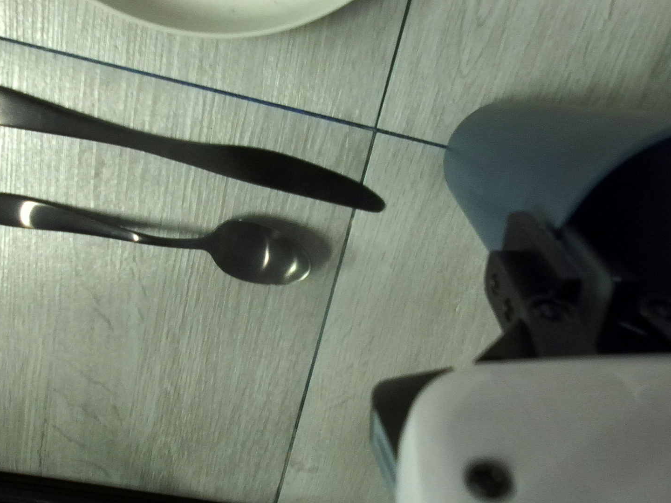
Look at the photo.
Operator: Measure the straight-line distance from the cup located at (541,154) to the surface at (53,363).
Robot: 0.33 metres or so.
Operator: In this picture, how far from the camera is the surface at (445,303)?
Robot: Approximately 0.33 metres.
Operator: Please tell me the depth of the surface at (251,139) as seen from the camera.
Robot: 0.29 metres.
Operator: Range to the surface at (286,131)?
Robot: It's about 0.29 metres away.
Operator: Find the real distance, not the image one, between the surface at (251,139) and the surface at (646,101).
Robot: About 0.23 metres.
Operator: Tell me the distance from the viewpoint to the cup located at (541,154).
Robot: Maybe 0.17 metres.
Operator: What's the camera depth reading for the surface at (53,363)?
Robot: 0.34 metres or so.
